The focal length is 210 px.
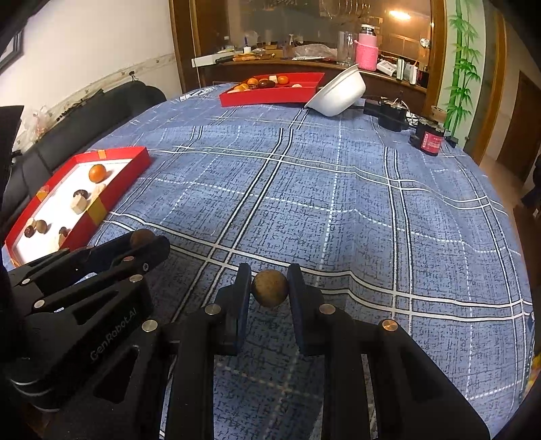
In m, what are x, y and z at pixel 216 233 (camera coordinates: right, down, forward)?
(-0.045, 0.011, 0.182)

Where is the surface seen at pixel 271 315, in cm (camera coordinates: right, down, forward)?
(0.3, 6.3, 12.9)

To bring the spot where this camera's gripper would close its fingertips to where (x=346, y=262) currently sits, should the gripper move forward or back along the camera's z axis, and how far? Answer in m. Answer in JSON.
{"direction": "forward", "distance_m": 0.024}

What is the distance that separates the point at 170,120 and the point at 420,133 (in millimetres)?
533

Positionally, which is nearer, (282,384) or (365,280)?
(282,384)

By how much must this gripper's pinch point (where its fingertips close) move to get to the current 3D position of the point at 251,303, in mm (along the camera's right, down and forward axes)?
(-12, 21, 7)

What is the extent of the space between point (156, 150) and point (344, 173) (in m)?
0.302

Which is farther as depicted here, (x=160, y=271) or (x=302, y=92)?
(x=302, y=92)

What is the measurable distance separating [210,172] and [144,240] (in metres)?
0.137

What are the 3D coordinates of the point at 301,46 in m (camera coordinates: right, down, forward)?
(0.162, -0.843, 0.734)

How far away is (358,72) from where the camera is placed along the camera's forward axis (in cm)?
29.0

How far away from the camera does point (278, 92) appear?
1.287 feet

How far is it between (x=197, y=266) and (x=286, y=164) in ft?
0.536

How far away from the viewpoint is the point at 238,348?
65mm

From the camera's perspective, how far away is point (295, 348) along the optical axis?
11.2 centimetres

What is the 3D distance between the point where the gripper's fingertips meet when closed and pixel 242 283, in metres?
0.034

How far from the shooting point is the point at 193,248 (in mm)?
171

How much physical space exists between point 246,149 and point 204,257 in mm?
179

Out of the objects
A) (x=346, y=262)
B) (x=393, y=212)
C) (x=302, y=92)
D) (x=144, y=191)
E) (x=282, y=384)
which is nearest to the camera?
(x=282, y=384)

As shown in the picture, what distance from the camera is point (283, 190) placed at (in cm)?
21.8

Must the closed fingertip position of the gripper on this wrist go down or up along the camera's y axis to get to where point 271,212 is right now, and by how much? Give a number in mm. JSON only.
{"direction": "up", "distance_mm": 45}

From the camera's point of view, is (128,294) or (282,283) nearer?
(128,294)

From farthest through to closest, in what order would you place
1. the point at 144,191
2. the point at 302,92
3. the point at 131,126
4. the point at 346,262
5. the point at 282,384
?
the point at 131,126 > the point at 302,92 > the point at 144,191 > the point at 346,262 > the point at 282,384

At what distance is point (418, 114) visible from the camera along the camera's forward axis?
521 mm

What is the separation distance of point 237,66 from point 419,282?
3.540 ft

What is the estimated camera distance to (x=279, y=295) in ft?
0.342

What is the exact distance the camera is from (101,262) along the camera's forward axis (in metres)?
0.109
